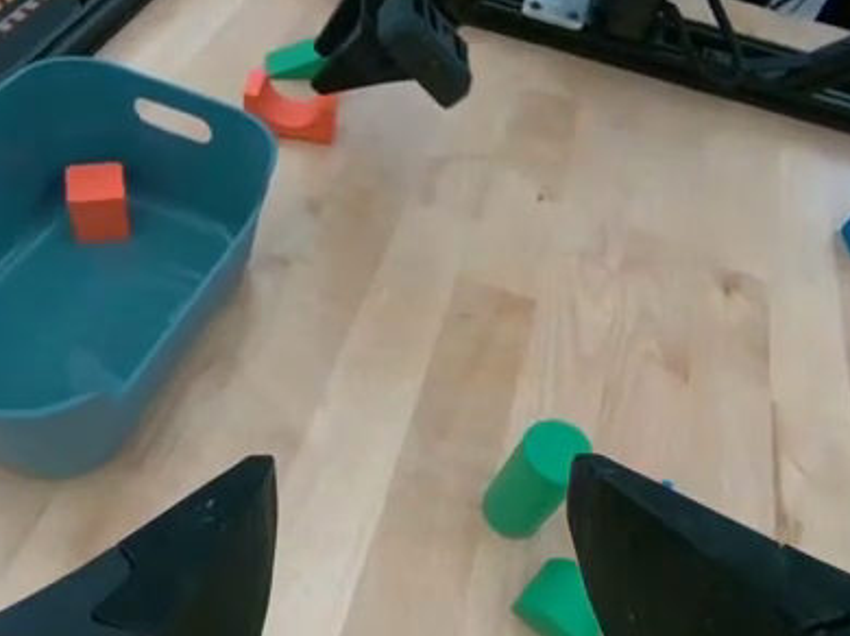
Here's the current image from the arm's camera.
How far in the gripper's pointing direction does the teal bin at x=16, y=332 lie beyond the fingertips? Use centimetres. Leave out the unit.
24.5
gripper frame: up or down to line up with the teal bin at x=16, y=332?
down
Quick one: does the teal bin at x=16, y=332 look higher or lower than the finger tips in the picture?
higher
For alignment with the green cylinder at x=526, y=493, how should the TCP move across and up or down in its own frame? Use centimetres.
right 6.1, down 9.2
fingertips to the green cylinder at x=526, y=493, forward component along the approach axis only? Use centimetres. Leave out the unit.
16.4
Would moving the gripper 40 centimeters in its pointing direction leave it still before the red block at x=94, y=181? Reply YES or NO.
NO
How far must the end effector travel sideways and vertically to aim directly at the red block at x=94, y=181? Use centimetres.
left 15.2, up 2.2
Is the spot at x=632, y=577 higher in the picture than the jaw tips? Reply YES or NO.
NO
